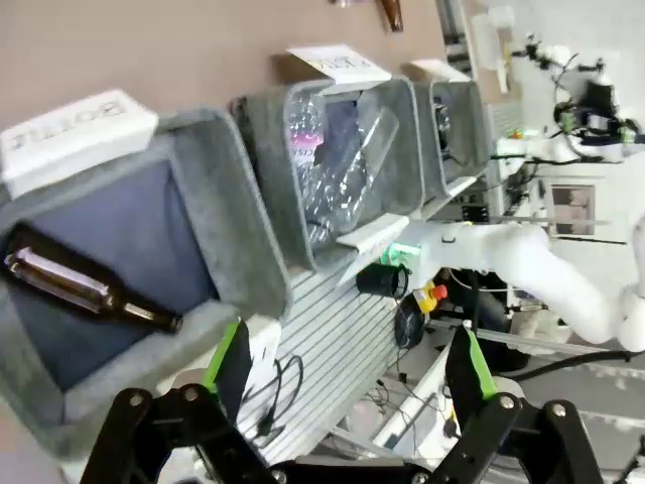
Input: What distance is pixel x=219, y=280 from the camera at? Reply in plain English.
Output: Pixel x=219, y=280 has a depth from the camera of 41.7 cm.
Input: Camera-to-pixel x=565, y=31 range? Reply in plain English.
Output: From the lens, pixel x=565, y=31 is about 190.5 cm away.
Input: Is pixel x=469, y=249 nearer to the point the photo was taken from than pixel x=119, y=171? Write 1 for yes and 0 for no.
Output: 0
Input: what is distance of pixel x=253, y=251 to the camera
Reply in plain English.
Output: The depth at pixel x=253, y=251 is 37.5 cm.
